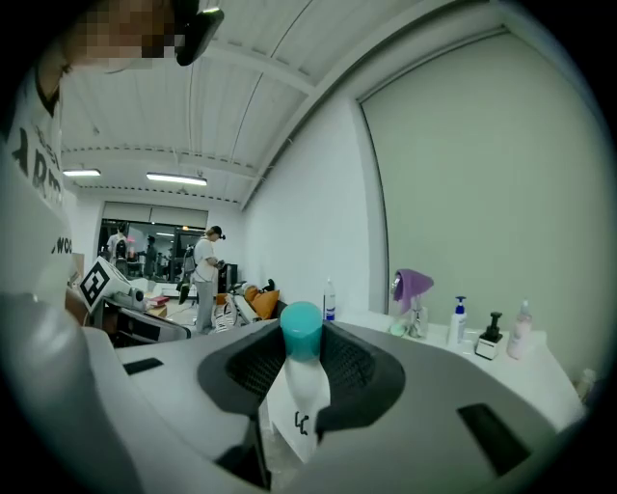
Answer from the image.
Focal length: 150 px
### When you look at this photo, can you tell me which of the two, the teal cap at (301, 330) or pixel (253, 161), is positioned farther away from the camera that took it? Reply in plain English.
Looks like pixel (253, 161).

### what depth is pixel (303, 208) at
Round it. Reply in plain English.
The camera is 1.3 m from pixel (303, 208).

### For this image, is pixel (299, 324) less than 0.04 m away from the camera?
No

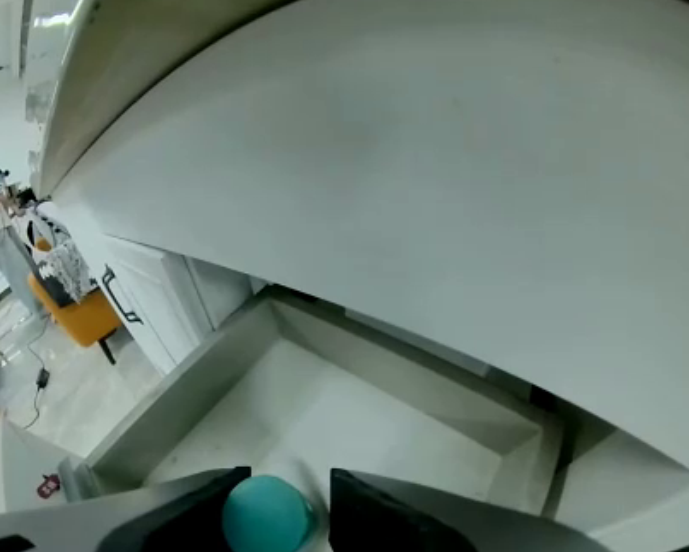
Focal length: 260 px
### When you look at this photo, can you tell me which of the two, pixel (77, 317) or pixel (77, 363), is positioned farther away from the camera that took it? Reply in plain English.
Looks like pixel (77, 363).

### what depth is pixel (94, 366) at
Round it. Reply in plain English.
The camera is 0.8 m from pixel (94, 366).

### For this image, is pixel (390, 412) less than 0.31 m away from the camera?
Yes

